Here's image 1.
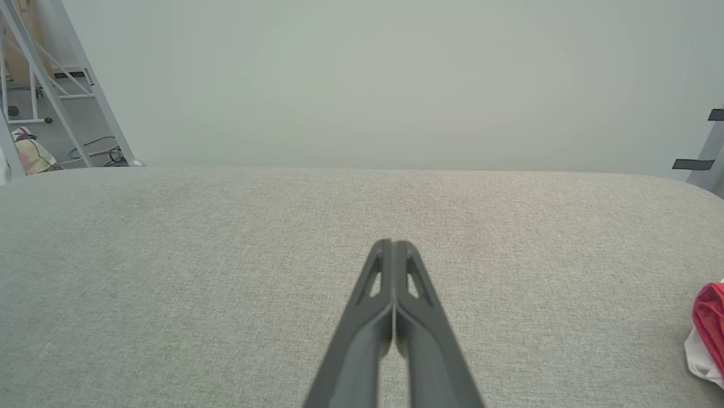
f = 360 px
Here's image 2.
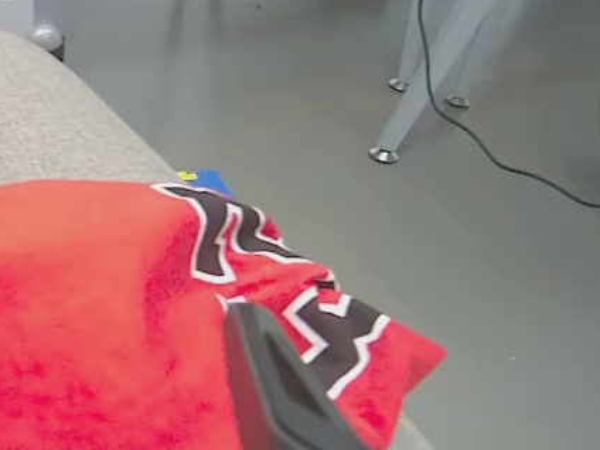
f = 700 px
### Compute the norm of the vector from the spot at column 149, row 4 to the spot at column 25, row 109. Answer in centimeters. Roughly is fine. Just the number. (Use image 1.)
246

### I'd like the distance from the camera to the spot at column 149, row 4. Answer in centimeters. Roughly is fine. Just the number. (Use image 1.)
66

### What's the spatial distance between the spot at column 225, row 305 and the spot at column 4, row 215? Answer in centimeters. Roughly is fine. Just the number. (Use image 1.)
40

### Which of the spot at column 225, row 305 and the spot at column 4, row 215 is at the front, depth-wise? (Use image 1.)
spot at column 225, row 305

